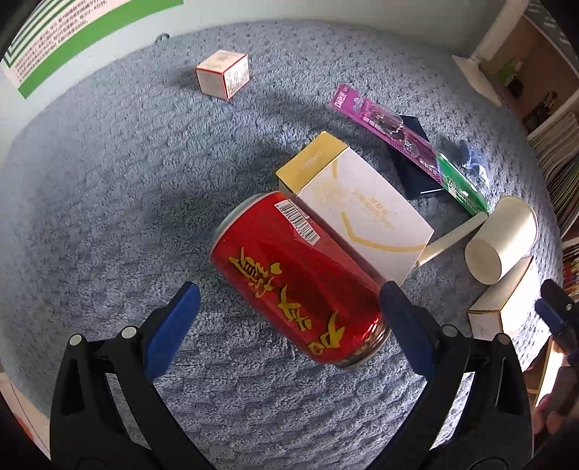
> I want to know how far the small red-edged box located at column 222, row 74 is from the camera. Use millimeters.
Roughly 163 millimeters.
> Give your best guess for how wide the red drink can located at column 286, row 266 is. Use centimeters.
About 5.3 centimeters across.
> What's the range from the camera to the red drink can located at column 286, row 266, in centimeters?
Maybe 10.1 centimeters.
